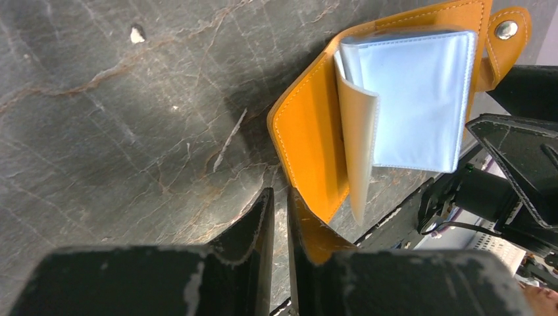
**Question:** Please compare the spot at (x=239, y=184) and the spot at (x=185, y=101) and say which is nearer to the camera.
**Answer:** The spot at (x=185, y=101).

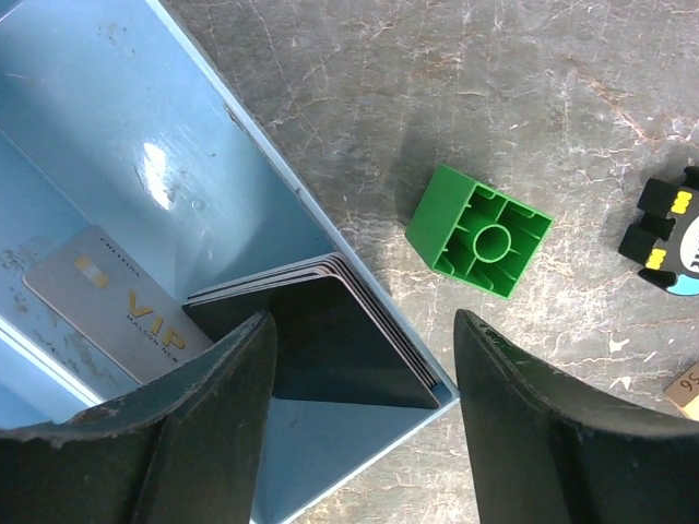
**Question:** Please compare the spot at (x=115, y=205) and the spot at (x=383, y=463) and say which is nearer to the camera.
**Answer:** The spot at (x=115, y=205).

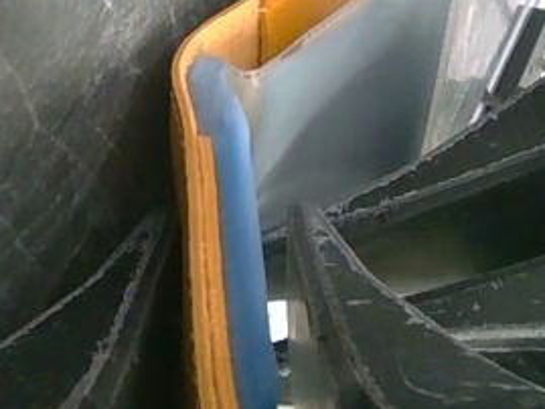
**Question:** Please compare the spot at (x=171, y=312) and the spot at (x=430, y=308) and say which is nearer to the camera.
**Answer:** The spot at (x=171, y=312).

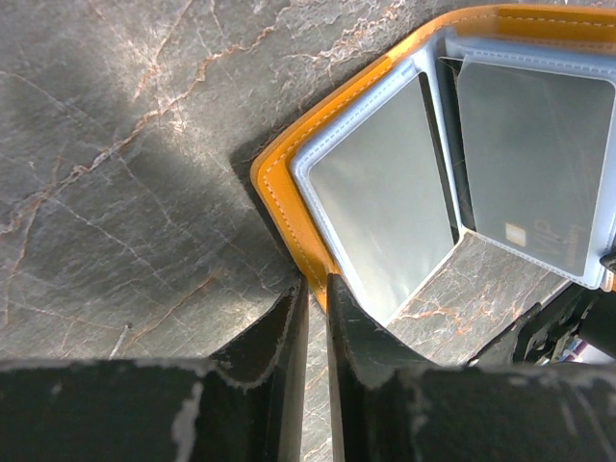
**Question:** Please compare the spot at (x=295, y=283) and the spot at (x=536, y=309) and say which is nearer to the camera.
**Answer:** The spot at (x=295, y=283).

